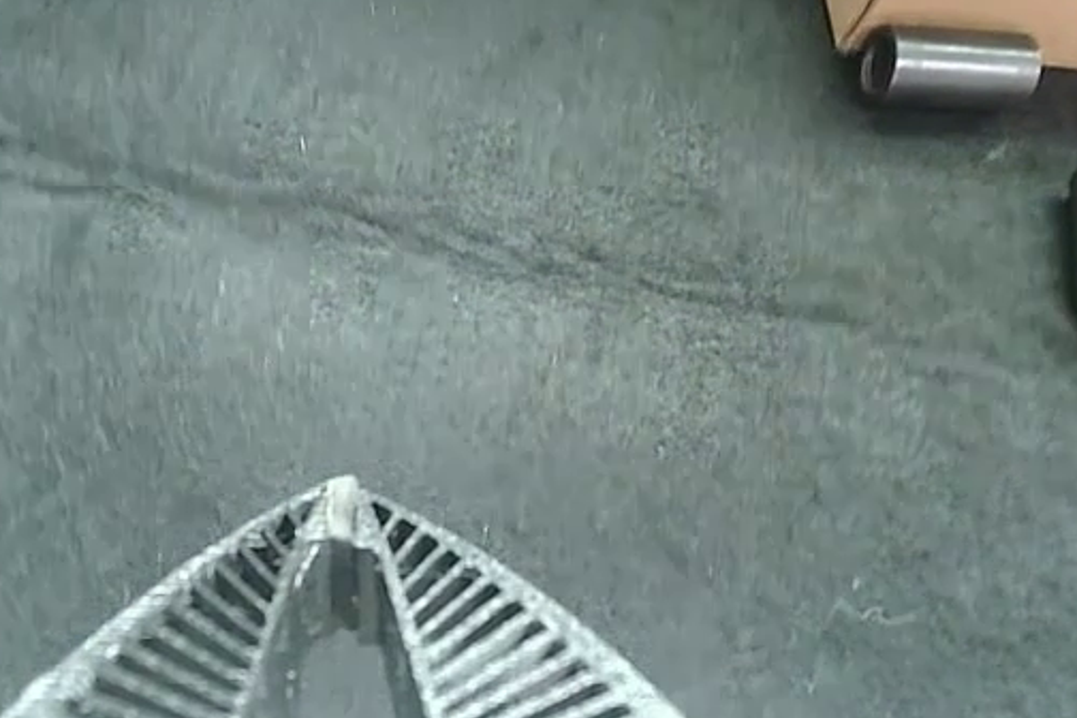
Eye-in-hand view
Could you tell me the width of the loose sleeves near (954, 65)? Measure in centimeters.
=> Roughly 1.6 cm.
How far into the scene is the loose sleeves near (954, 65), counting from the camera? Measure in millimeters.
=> I'd estimate 210 mm.
